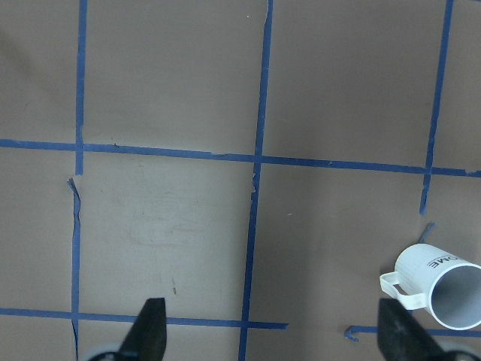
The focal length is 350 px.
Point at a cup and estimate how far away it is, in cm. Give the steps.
Position in the image: (419, 271)
Opposite edges: (426, 309), (450, 253)
Span in pixels = √((450 − 426)² + (309 − 253)²) = 61 px
Actual span ≈ 7.8 cm
Depth = focal length × actual span / span in pixels = 350 × 7.8 / 61 = 44.8 cm
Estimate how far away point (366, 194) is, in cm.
49.3
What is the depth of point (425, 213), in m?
0.50
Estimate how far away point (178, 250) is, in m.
0.49
